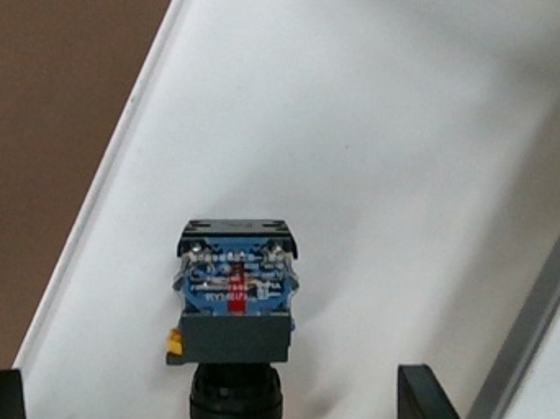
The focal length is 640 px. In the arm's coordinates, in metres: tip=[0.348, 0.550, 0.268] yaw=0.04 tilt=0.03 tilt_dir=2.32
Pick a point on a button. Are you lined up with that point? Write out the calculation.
Button: pixel (234, 319)
Spot straight below the gripper: (218, 334)
Error right in the picture ≈ 0.005 m
Error up in the picture ≈ 0.005 m
Picture right, in the arm's axes = (cos(yaw), sin(yaw)) = (cos(0.04), sin(0.04)) = (0.999, 0.040)
Picture up, in the arm's axes = (-sin(yaw), cos(yaw)) = (-0.040, 0.999)
Move = error right × picture right + error up × picture up = 0.005 × (0.999, 0.040) + 0.005 × (-0.040, 0.999) = (0.005, 0.005) m
Goal = tip + move = (0.348, 0.550) + (0.005, 0.005) = (0.353, 0.555) m
Distance to move = √(0.005² + 0.005²) = 0.007 m
Lined up (within 0.02 m)? 0.007 < 0.02, so yes
